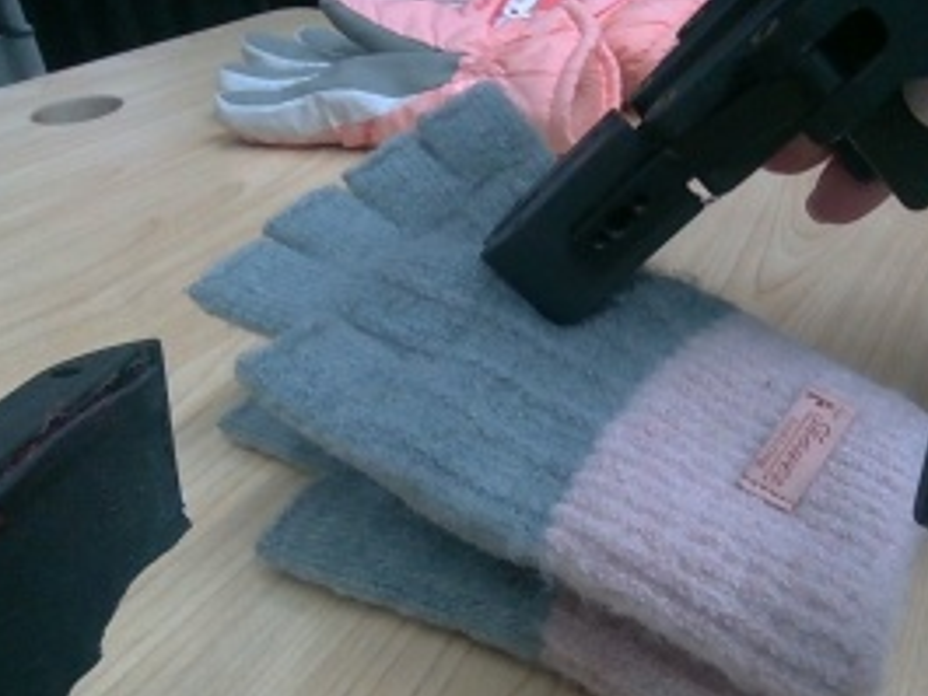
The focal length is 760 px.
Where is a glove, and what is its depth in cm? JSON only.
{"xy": [565, 442], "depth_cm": 14.1}
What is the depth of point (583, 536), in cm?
12.8
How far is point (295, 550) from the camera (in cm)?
16.2
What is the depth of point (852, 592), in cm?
12.2
